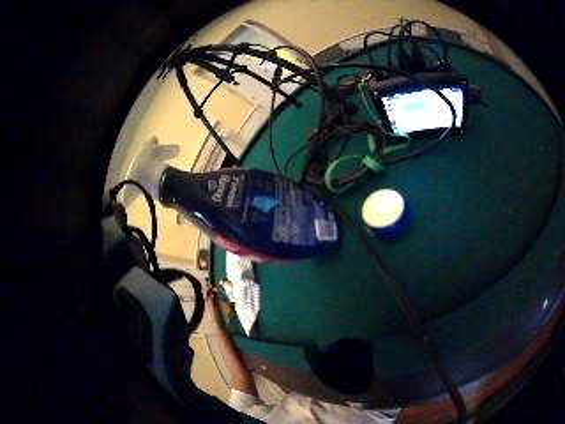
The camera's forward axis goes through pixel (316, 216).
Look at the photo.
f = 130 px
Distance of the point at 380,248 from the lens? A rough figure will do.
0.17 meters.
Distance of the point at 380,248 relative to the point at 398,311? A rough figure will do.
0.09 meters.
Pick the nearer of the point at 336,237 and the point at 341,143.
The point at 336,237.
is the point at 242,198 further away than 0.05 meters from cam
Yes.
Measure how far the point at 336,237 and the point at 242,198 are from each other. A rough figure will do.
0.14 meters.
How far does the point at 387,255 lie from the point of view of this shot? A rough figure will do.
0.16 meters.
